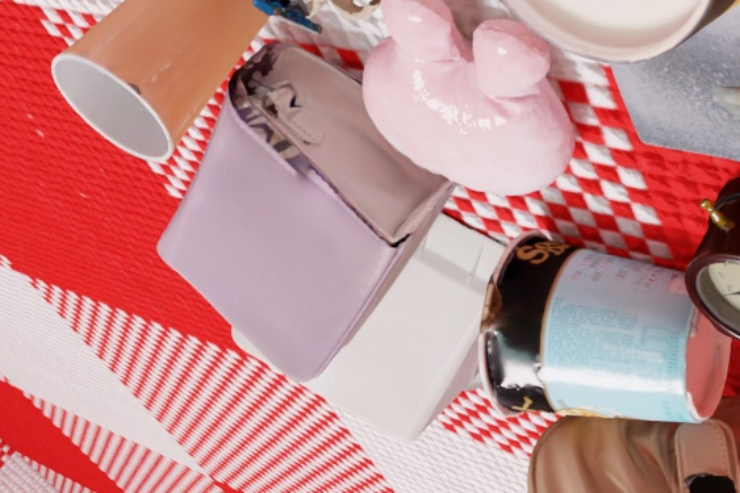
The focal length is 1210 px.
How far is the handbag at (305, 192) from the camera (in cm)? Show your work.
Edge pixels: (359, 83), (205, 299)
Actual size ≈ 16.6 cm
Apparent size = √((359 - 205)² + (299 - 83)²) = 265 px
Depth = focal length · actual size / apparent size = 1210 · 16.6 / 265 = 75.8 cm
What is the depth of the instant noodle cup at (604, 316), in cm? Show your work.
Edge pixels: (478, 338), (730, 338)
Actual size ≈ 14.5 cm
Apparent size = 730 - 478 = 252 px
Depth = focal length · actual size / apparent size = 1210 · 14.5 / 252 = 69.6 cm
